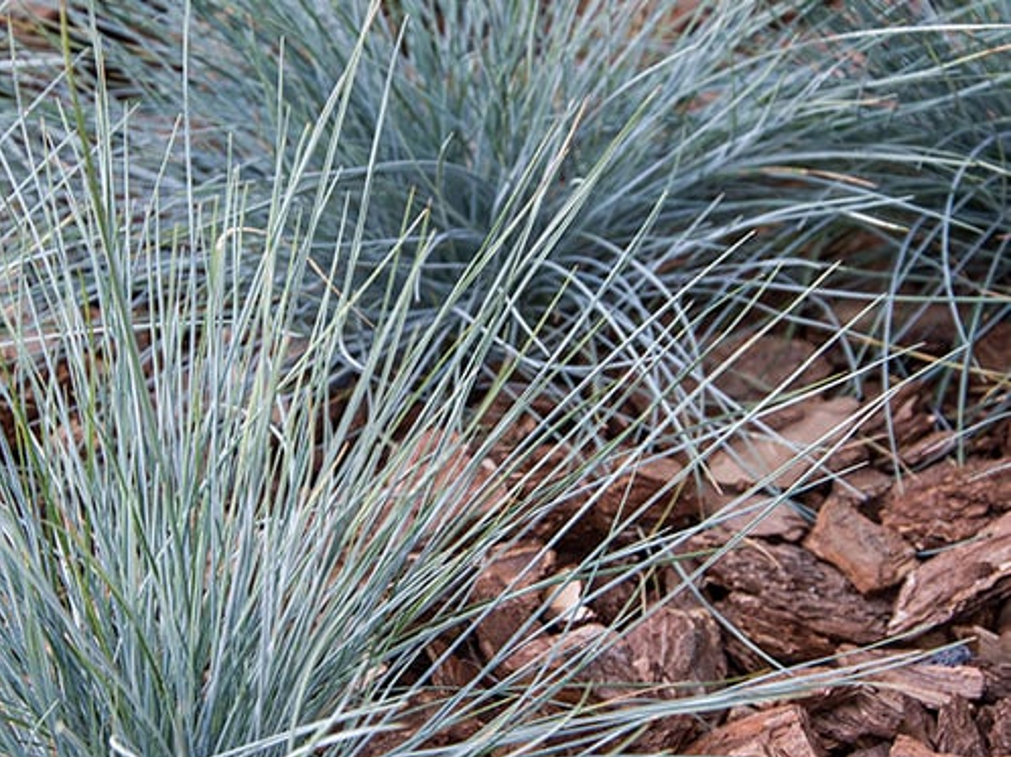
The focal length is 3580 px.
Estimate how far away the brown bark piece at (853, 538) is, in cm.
122.2
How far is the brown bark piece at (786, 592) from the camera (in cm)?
120.3
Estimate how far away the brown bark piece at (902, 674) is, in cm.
115.8
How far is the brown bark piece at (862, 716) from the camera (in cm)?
115.1
